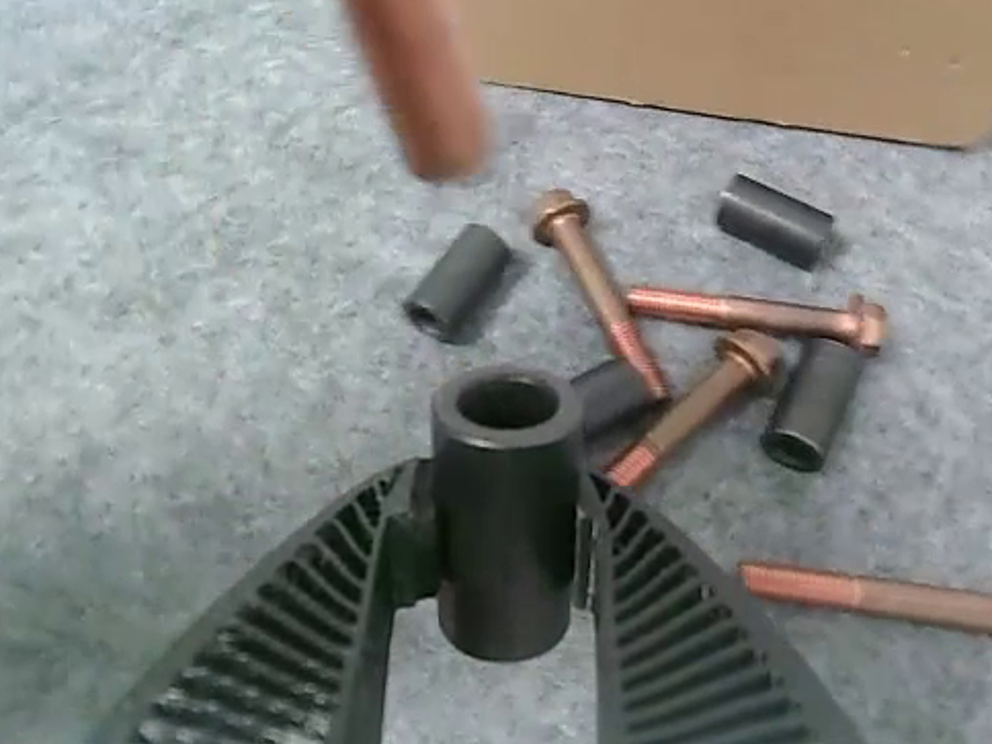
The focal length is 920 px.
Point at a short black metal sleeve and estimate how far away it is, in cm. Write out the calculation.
Position in the image: (763, 216)
Endpoints: (722, 197), (826, 247)
Apparent span = √((826 − 722)² + (247 − 197)²) = 115 px
Physical span ≈ 3.5 cm
Distance from the camera = focal length × physical span / apparent span = 920 × 3.5 / 115 = 28.0 cm
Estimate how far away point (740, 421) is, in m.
0.264
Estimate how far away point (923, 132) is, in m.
0.309
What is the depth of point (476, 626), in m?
0.129
